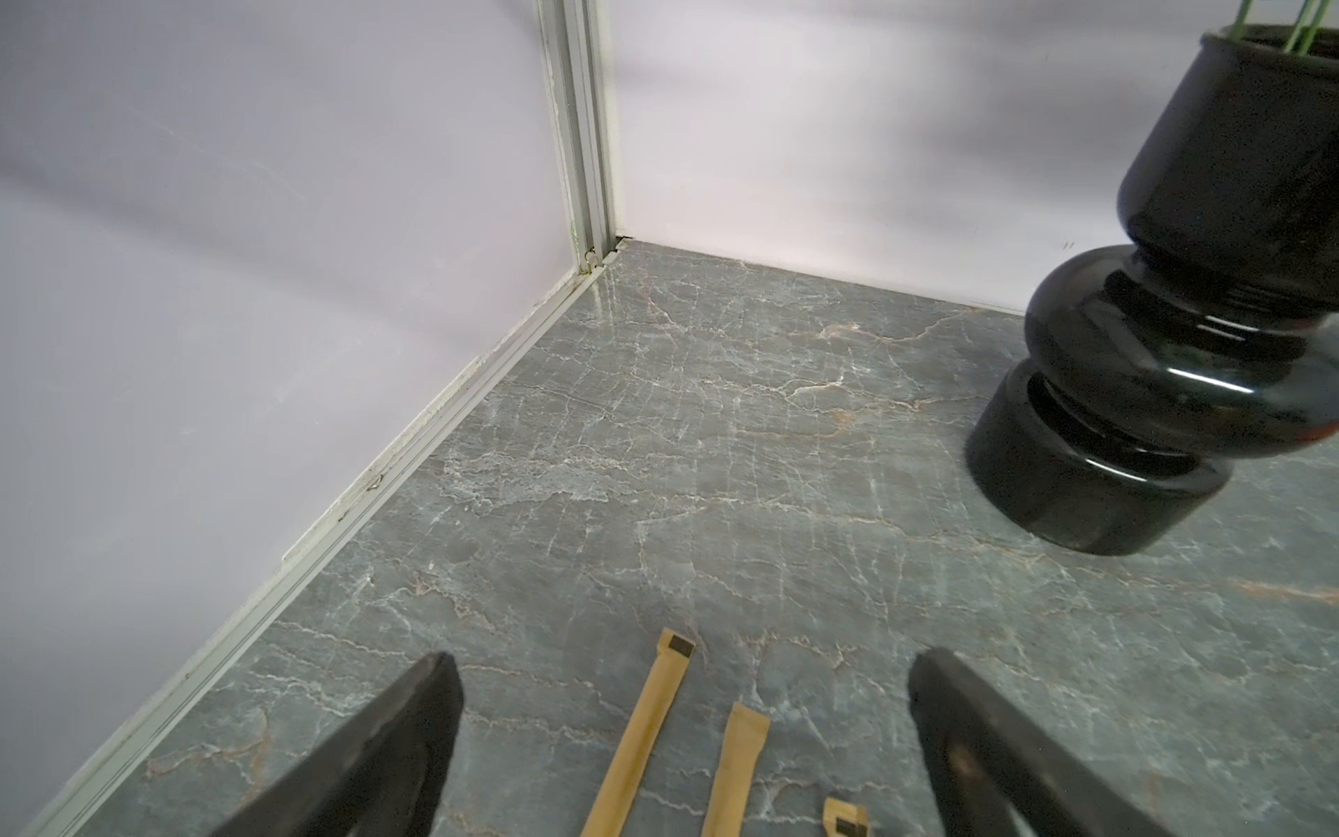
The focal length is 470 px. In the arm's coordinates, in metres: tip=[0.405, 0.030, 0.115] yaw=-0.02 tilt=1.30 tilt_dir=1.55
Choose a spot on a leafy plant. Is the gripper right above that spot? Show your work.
Leafy plant: pixel (1160, 347)
Spot straight below the gripper: (673, 799)
Error right in the picture: about 0.176 m
Error up in the picture: about 0.104 m
Picture right, in the arm's axes = (cos(yaw), sin(yaw)) = (cos(-0.02), sin(-0.02)) = (1.000, -0.020)
Picture up, in the arm's axes = (-sin(yaw), cos(yaw)) = (0.020, 1.000)
Move = error right * picture right + error up * picture up = 0.176 * (1.000, -0.020) + 0.104 * (0.020, 1.000) = (0.178, 0.100) m
New position = tip + move = (0.405, 0.030) + (0.178, 0.100) = (0.583, 0.130) m
Length of the move = sqrt(0.178^2 + 0.100^2) = 0.204 m
Lined up (within 0.02 m)? 0.204 >= 0.02, so no
